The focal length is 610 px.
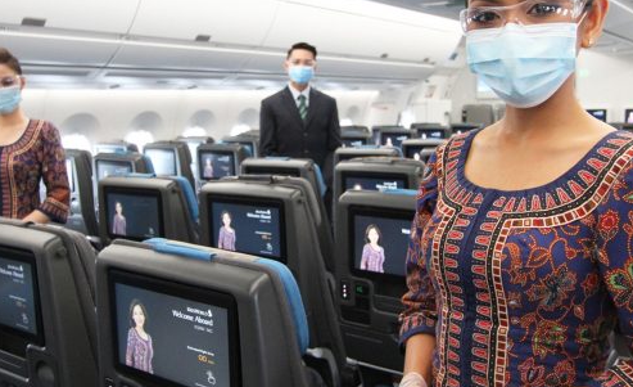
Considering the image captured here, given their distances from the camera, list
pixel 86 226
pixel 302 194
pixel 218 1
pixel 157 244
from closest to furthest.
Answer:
pixel 157 244
pixel 302 194
pixel 86 226
pixel 218 1

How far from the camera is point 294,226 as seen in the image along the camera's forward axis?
8.49ft

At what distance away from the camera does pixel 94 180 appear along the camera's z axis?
6459 mm

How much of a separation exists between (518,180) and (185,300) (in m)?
0.84

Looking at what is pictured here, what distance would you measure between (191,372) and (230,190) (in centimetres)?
135

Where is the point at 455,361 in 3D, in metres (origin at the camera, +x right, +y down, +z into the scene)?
(0.28, 0.34, 1.25)

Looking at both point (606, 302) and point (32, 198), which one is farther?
point (32, 198)

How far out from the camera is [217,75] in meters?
8.52

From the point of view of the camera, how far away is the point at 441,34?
490 inches

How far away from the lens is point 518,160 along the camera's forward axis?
1207mm

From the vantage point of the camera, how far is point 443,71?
1598cm

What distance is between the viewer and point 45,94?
7628 millimetres

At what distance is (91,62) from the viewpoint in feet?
20.9

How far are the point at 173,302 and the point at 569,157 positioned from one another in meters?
0.99

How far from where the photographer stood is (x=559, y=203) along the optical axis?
109cm

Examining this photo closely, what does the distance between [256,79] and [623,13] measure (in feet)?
16.9

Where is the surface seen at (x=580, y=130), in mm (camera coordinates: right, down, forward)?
(491, -118, 1153)

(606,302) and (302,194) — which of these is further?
(302,194)

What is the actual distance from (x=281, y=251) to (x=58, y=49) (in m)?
4.31

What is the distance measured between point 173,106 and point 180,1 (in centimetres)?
330

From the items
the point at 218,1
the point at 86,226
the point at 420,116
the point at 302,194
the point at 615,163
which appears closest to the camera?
the point at 615,163

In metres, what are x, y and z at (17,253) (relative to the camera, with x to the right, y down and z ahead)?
(-0.94, 0.19, 1.86)

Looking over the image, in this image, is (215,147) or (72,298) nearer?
(72,298)
